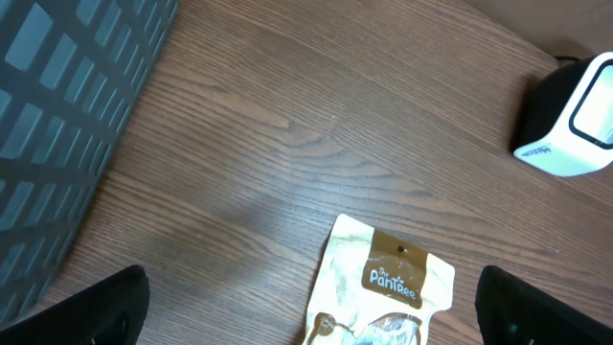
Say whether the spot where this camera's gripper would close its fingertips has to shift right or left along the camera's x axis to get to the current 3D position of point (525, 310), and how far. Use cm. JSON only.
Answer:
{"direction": "right", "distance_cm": 5.2}

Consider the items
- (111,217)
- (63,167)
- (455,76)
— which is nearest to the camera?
(63,167)

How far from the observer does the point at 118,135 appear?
0.291m

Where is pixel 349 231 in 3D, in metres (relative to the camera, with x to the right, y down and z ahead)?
(0.045, 0.064, 0.340)

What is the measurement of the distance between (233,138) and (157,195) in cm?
9.3

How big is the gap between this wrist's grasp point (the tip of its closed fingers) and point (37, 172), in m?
0.197

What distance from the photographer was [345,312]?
0.320m

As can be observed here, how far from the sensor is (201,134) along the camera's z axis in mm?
316

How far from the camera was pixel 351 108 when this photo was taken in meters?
0.356

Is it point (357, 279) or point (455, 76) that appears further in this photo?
point (455, 76)

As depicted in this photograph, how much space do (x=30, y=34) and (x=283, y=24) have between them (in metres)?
0.248

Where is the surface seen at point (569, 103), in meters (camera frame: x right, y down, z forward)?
(0.284, -0.076, 0.334)

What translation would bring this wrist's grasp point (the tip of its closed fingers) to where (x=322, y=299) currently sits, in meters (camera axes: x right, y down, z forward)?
(0.016, 0.098, 0.228)

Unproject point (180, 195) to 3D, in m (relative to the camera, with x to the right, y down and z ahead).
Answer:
(-0.125, 0.022, 0.306)

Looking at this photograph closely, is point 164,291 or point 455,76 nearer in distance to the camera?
point 164,291

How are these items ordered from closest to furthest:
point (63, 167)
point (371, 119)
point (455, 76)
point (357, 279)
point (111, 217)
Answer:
1. point (63, 167)
2. point (111, 217)
3. point (357, 279)
4. point (371, 119)
5. point (455, 76)

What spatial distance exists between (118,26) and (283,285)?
10.41 inches

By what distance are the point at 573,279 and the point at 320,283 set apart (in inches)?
13.44

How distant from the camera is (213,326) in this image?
30.1cm

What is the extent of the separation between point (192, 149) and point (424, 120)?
0.268 m

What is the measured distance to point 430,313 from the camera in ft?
1.139

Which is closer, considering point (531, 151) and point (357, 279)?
point (357, 279)

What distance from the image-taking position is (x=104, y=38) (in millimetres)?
208

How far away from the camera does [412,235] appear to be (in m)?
0.357

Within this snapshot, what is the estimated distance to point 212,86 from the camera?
324mm

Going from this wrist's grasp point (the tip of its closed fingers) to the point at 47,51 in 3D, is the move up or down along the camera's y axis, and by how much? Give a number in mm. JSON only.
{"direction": "up", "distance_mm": 98}

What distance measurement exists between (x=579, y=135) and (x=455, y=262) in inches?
7.70
